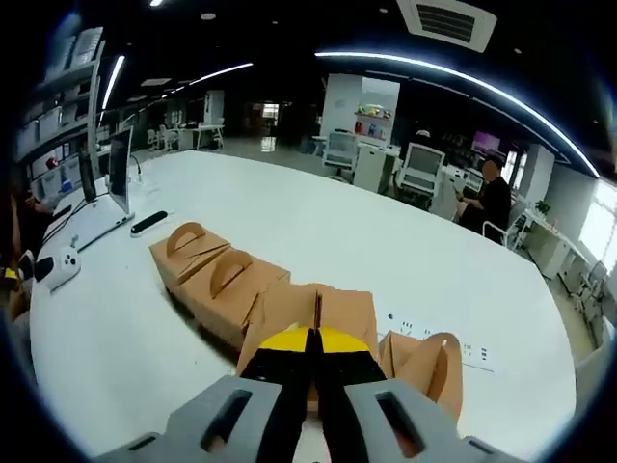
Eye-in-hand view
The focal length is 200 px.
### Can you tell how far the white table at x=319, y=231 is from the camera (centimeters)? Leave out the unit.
49

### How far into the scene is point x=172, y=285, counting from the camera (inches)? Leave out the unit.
9

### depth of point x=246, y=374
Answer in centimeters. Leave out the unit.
6

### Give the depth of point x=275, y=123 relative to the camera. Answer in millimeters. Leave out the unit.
4771

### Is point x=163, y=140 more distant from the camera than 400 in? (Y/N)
N

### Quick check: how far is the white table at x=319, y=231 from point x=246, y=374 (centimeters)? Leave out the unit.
43

